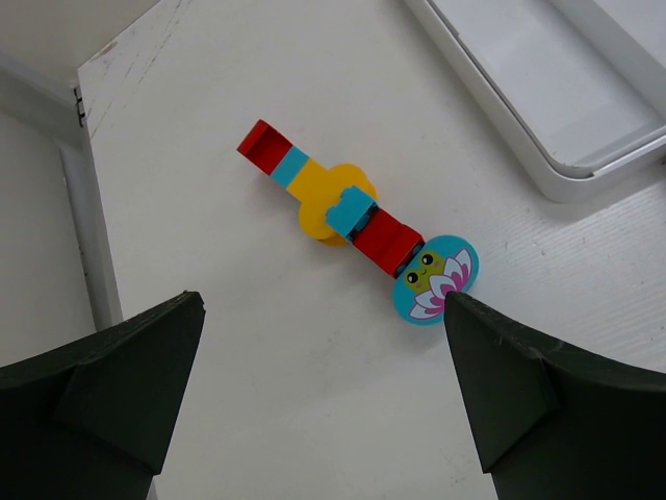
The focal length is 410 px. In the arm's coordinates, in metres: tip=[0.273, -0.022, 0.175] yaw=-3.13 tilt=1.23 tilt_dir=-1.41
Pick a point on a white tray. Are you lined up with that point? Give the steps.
White tray: at (565, 75)
Spot straight below the gripper: (415, 341)
Gap right in the image ≈ 0.124 m
Gap up in the image ≈ 0.183 m
Image right, in the arm's axes = (cos(yaw), sin(yaw)) = (cos(-3.13), sin(-3.13)) = (-1.000, -0.012)
Image up, in the arm's axes = (-sin(yaw), cos(yaw)) = (0.012, -1.000)
Move = gap right × image right + gap up × image up = 0.124 × (-1.000, -0.012) + 0.183 × (0.012, -1.000) = (-0.122, -0.184) m
Target = tip + move = (0.273, -0.022) + (-0.122, -0.184) = (0.151, -0.206) m
Distance to move = √((-0.122)² + (-0.184)²) = 0.221 m
Lined up (within 0.02 m)? 0.221 ≥ 0.02, so no
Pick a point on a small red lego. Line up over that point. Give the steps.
Small red lego: at (387, 242)
Spot straight below the gripper: (415, 341)
Gap right in the image ≈ -0.003 m
Gap up in the image ≈ 0.058 m
Image right, in the arm's axes = (cos(yaw), sin(yaw)) = (cos(-3.13), sin(-3.13)) = (-1.000, -0.012)
Image up, in the arm's axes = (-sin(yaw), cos(yaw)) = (0.012, -1.000)
Move = gap right × image right + gap up × image up = -0.003 × (-1.000, -0.012) + 0.058 × (0.012, -1.000) = (0.004, -0.058) m
Target = tip + move = (0.273, -0.022) + (0.004, -0.058) = (0.277, -0.080) m
Distance to move = √(0.004² + (-0.058)²) = 0.058 m
Lined up before the move (within 0.02 m)? 0.058 ≥ 0.02, so no
